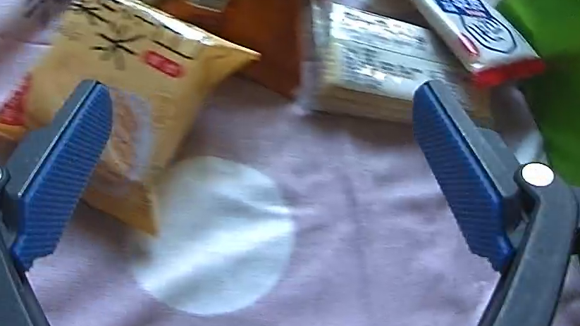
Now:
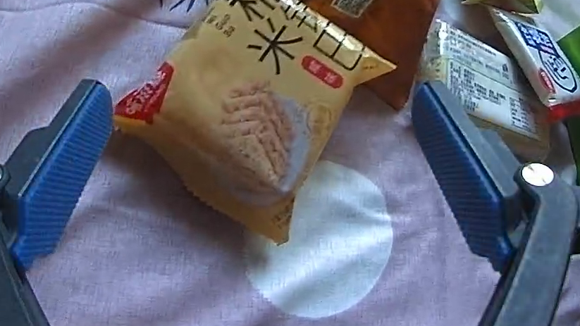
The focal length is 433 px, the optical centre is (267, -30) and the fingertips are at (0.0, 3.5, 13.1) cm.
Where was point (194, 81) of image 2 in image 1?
[49, 84]
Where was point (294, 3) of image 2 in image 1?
[137, 4]
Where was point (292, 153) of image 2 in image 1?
[138, 143]
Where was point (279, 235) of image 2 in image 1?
[150, 228]
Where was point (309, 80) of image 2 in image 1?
[150, 73]
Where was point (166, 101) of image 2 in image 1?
[29, 104]
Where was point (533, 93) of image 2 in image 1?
[457, 61]
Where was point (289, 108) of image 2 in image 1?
[133, 101]
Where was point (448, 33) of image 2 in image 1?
[342, 14]
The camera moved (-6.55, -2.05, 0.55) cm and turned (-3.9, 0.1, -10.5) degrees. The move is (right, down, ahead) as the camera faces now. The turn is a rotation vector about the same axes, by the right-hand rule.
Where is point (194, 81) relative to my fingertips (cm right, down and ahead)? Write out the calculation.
Match in image 1: (49, 84)
Lens distortion: too large to triangulate
Depth by eye ≈ 14.5 cm
Right of the camera = (x − centre x) × depth ÷ focal length = (194 − 267) × 14.5 ÷ 433 = -2.4 cm
Down from the camera = (y − centre y) × depth ÷ focal length = (81 − (-30)) × 14.5 ÷ 433 = 3.7 cm
Offset = (right, down, depth) − fingertips = (-2.4, 3.7, 14.5) − (0.0, 3.5, 13.1) = (-2.4, 0.2, 1.4) cm
Would closing now pinch that exact spot? maybe
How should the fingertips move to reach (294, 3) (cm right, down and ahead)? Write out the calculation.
Match in image 1: (137, 4)
Lens distortion: small
With the camera's turn undone = (137, 4) rotated by (3.9, -0.1, 10.5) degrees = (135, -50)
Parallax in x = 135 − 294 = -159 px
Pixels from centre = 135 − 267 = -132 px
Depth = (focal length × move right − pixels from centre × move ahead) ÷ parallax = (433 × (-6.55) − (-132) × 0.55) ÷ (-159) = (-2836.15 − (-72.6)) ÷ (-159) = -2763.55 ÷ (-159) = 17.4 cm
Right of the camera = (x − centre x) × depth ÷ focal length = (294 − 267) × 17.4 ÷ 433 = 1.1 cm
Down from the camera = (y − centre y) × depth ÷ focal length = (3 − (-30)) × 17.4 ÷ 433 = 1.3 cm
Offset = (right, down, depth) − fingertips = (1.1, 1.3, 17.4) − (0.0, 3.5, 13.1) = (1.1, -2.2, 4.3) cm
Would closing now pinch that exact spot? no
